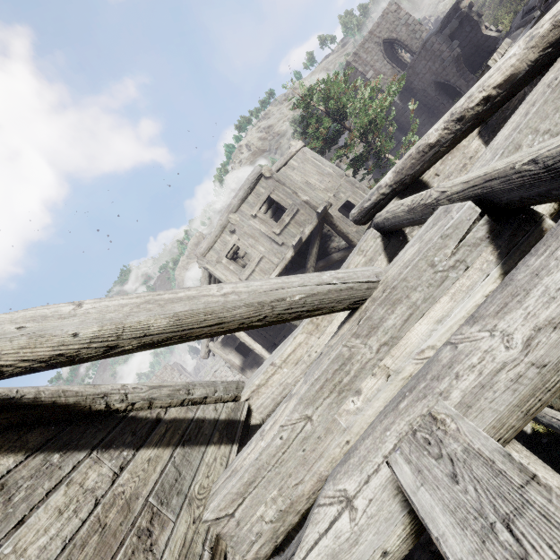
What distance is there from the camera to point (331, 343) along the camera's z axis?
3078mm

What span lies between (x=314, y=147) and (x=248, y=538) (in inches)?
641

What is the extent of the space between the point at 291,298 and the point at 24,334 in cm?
190

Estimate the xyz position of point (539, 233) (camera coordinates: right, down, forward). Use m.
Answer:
(2.28, -0.41, 2.49)

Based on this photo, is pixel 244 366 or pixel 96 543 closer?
pixel 96 543

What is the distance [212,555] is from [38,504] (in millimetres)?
1629

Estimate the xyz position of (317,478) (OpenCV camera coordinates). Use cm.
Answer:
(37, 196, 281)

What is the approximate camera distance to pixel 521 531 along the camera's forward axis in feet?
2.54

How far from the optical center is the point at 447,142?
4146mm

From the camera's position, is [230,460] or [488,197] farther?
[230,460]

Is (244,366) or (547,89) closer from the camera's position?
(547,89)

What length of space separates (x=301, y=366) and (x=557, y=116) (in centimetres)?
472

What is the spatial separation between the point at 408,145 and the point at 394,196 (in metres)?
13.1

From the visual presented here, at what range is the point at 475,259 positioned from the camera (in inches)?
103

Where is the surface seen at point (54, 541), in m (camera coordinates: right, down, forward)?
(-1.65, 1.92, 2.10)

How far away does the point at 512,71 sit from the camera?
10.9ft

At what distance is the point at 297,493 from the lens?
282 cm

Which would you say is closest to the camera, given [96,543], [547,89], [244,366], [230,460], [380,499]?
[380,499]

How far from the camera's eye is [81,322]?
77.8 inches

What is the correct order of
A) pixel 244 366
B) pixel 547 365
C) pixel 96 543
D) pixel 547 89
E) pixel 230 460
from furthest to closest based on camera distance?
pixel 244 366 > pixel 230 460 > pixel 547 89 > pixel 96 543 > pixel 547 365

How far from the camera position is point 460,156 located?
512 centimetres

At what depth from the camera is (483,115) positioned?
12.3 ft

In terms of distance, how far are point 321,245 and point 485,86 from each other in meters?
10.1
